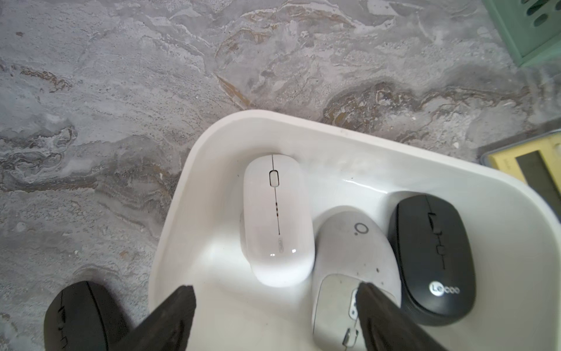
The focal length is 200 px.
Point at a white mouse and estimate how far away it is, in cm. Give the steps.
Pixel: (277, 217)
Edge pixels: (244, 222), (311, 219)
Apparent span = √((311 − 244)² + (222 − 219)²) = 67 px
Physical span ≈ 5.4 cm
Depth = focal length × physical span ÷ apparent span = 200 × 5.4 ÷ 67 = 16.1 cm
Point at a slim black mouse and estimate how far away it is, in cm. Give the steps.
Pixel: (429, 242)
Edge pixels: (398, 265), (471, 253)
Apparent span = √((471 − 398)² + (265 − 253)²) = 74 px
Physical span ≈ 5.4 cm
Depth = focal length × physical span ÷ apparent span = 200 × 5.4 ÷ 74 = 14.6 cm
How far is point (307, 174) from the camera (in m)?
0.190
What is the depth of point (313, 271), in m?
0.162
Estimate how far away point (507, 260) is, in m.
0.127
